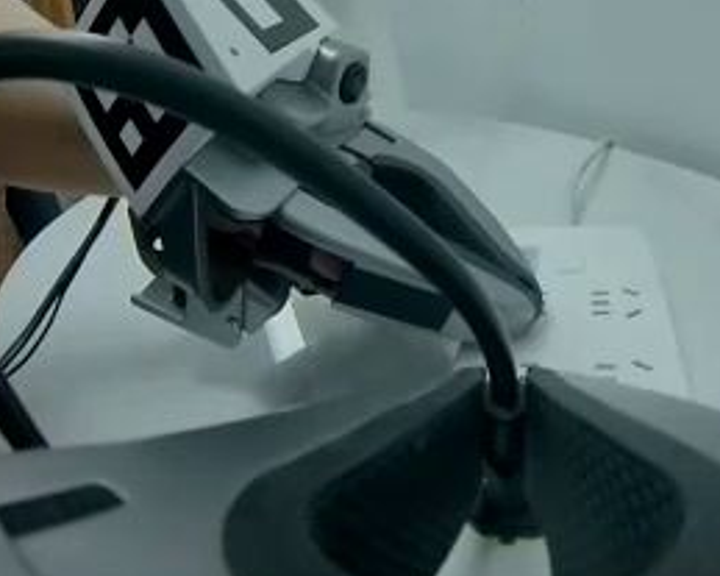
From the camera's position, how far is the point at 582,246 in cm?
20.2

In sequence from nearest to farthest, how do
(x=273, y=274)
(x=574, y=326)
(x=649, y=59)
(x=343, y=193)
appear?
(x=343, y=193) < (x=574, y=326) < (x=273, y=274) < (x=649, y=59)

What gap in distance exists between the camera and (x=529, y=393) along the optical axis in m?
0.103

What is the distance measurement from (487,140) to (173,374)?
0.363 metres

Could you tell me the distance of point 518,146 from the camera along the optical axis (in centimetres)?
39.6

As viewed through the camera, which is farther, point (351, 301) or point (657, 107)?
point (657, 107)

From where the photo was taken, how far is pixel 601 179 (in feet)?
0.992

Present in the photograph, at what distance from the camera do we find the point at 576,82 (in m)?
0.380

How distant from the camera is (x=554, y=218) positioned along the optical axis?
279 mm

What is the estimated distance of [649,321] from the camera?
154mm

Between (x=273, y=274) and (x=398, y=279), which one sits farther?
(x=273, y=274)

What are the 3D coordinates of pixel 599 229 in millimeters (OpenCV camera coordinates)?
(132, -28, 208)

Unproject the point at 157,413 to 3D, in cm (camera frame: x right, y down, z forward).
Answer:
(-11.2, 7.1, 24.3)

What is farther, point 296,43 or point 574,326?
point 574,326

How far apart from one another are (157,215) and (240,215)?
0.115 feet

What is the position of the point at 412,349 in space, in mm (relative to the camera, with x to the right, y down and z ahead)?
(27, 32, 227)

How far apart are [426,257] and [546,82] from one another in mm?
457

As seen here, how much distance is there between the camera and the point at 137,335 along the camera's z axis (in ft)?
1.003

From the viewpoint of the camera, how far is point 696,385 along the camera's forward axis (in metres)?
0.149

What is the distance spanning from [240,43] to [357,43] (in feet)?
1.094

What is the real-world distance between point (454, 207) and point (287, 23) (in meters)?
0.100

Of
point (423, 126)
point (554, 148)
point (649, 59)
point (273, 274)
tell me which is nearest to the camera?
point (273, 274)

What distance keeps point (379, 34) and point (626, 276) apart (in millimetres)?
361
